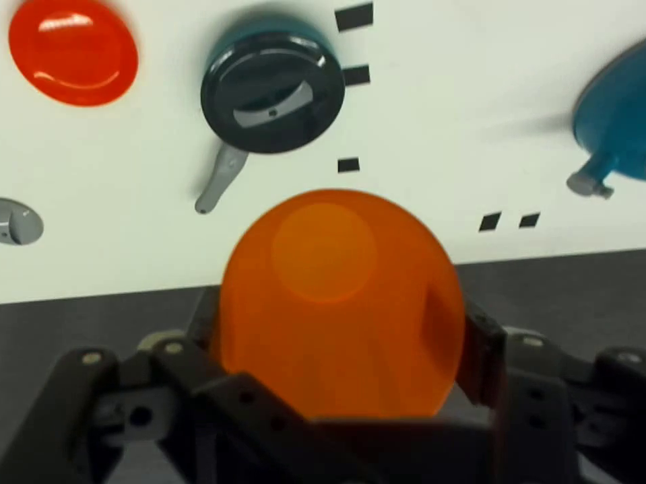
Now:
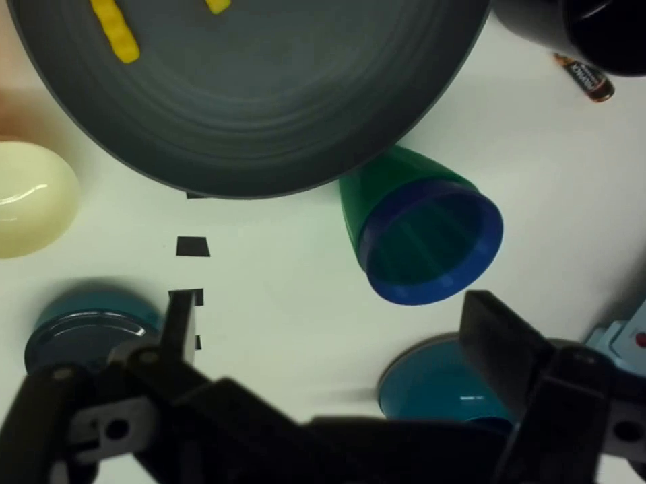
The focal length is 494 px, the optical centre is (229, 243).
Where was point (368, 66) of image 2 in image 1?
out of view
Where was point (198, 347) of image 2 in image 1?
[363, 81]
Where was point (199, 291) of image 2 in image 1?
[368, 6]
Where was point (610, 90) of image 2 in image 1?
out of view
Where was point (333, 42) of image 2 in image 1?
out of view
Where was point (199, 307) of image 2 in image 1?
[367, 29]
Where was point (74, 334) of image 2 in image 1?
[246, 64]
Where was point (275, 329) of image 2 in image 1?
[454, 47]
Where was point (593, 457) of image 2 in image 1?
on the gripper
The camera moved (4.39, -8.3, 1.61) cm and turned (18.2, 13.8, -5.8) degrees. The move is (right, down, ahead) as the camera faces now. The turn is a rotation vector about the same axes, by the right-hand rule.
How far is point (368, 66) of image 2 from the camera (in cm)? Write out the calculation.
Match in image 1: out of view, so can't triangulate
Depth: about 30.5 cm
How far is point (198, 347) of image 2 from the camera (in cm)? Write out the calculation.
Match in image 1: (363, 81)
Lens distortion: small
Corrected for the turn = (363, 81) rotated by (-18.2, -13.8, 5.8) degrees = (244, 254)
Parallax in y = 254 - 347 = -93 px
Pixels from centre = 254 - 243 = 11 px
Depth = (focal length * move down - pixels from centre * move ahead) / parallax = (494 * (-8.3) - 11 * 1.61) / (-93) = (-4100.2 - 17.71) / (-93) = -4117.91 / (-93) = 44.3 cm
